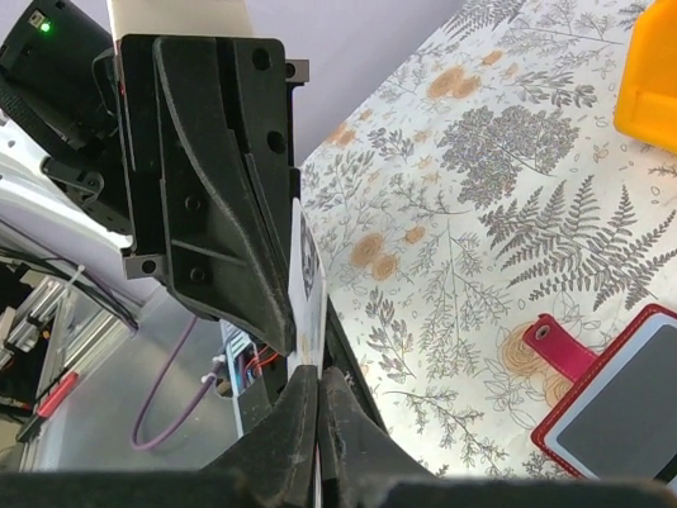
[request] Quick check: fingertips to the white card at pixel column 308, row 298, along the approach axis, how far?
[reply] About 3.5 centimetres.
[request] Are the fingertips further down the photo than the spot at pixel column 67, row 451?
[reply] No.
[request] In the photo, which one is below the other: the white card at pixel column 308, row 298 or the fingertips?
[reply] The fingertips.
